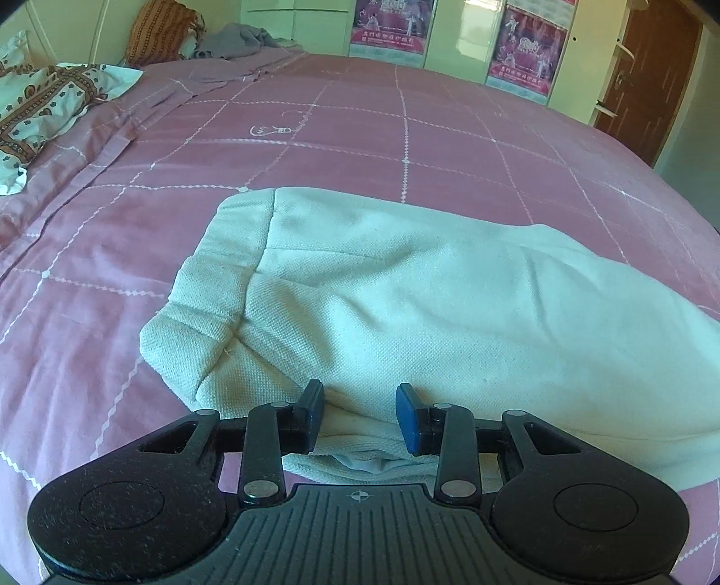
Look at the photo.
How far away does point (270, 321) sit from the point where this was shot? (Unit: cm)
Answer: 15.6 cm
Less than 300 cm from the camera: is that where point (392, 37) is?
Answer: yes
Which of these is closer to the viewer: point (452, 245) or point (488, 62)?
Answer: point (452, 245)
Which is more close to camera, point (128, 367) or point (595, 123)?
Answer: point (128, 367)
Estimate how far point (392, 37) lies from point (135, 101) in the physical scene. (Unit: cm)
Answer: 153.3 cm
What's the depth of point (135, 101) in this frame? (Unit: cm)
Answer: 41.2 cm
Distance between point (488, 62) and point (595, 123) please
(Unit: cm)
Answer: 117.3 cm
